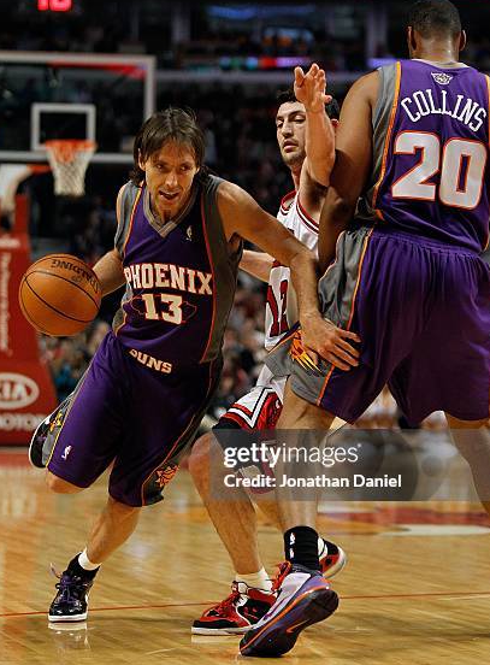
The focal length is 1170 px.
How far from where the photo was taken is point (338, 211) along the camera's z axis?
166 inches

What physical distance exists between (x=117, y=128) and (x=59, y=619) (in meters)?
11.3

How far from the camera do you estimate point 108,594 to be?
5339 mm

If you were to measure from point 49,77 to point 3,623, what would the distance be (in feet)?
38.5

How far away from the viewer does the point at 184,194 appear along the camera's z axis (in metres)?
4.53

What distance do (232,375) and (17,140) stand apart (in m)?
4.38

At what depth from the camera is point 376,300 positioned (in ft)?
13.2

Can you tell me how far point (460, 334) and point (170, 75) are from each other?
21.4 metres

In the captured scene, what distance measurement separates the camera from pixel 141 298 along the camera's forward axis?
15.2 feet

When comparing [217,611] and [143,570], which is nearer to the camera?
[217,611]

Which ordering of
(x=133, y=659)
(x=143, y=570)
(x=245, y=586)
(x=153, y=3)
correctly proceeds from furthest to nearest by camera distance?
1. (x=153, y=3)
2. (x=143, y=570)
3. (x=245, y=586)
4. (x=133, y=659)

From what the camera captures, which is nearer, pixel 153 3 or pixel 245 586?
pixel 245 586

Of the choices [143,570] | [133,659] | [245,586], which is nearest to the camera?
[133,659]

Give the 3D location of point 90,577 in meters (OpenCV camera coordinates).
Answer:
(-0.63, 1.01, 4.81)

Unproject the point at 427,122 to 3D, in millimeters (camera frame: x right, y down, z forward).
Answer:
(634, -727, 4075)

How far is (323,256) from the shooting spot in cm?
432

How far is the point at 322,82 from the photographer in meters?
4.13

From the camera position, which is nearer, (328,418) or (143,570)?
(328,418)

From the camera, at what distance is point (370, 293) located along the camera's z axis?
4030 mm

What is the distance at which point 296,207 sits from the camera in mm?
5123

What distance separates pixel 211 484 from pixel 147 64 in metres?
11.8

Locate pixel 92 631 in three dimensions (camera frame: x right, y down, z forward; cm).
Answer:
(-59, 115, 448)

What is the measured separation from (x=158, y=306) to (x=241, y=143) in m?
19.7
